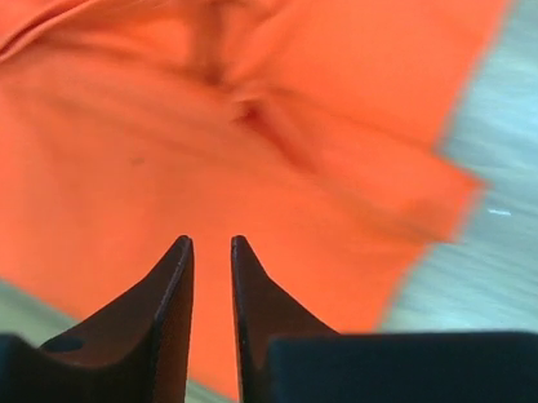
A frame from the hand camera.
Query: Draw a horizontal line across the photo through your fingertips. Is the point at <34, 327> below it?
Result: yes
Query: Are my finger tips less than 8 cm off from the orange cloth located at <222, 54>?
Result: no
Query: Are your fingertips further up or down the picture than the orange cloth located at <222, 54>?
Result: down
